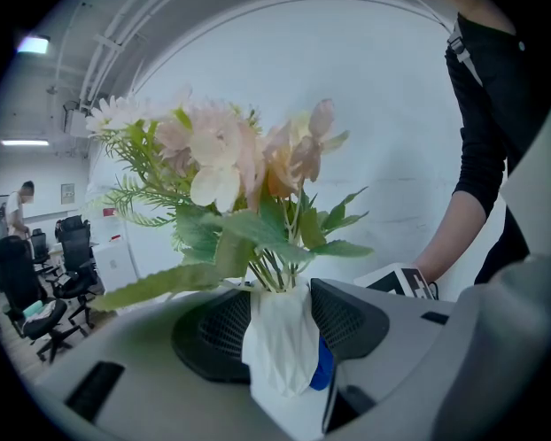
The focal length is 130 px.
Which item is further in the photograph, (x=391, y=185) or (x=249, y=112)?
(x=249, y=112)

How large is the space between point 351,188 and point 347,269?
0.226 meters

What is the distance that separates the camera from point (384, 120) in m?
0.259

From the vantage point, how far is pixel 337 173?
0.321 meters

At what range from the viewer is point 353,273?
334 millimetres

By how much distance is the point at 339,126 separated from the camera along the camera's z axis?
0.979 feet

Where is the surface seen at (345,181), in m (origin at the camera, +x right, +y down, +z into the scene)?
(0.185, -0.101, 0.318)

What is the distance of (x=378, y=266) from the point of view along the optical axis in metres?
0.314

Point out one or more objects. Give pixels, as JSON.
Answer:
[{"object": "white faceted pot", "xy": [278, 352]}]

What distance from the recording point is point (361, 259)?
0.326 m

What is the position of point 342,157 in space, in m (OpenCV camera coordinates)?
(0.177, -0.168, 0.311)

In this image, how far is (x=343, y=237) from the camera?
336 mm

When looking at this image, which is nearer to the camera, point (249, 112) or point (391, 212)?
point (391, 212)

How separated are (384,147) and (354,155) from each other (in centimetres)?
9.6

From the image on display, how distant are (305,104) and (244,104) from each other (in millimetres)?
204

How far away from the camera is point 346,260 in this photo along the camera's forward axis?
0.338 metres

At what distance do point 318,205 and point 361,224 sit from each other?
13.0 centimetres
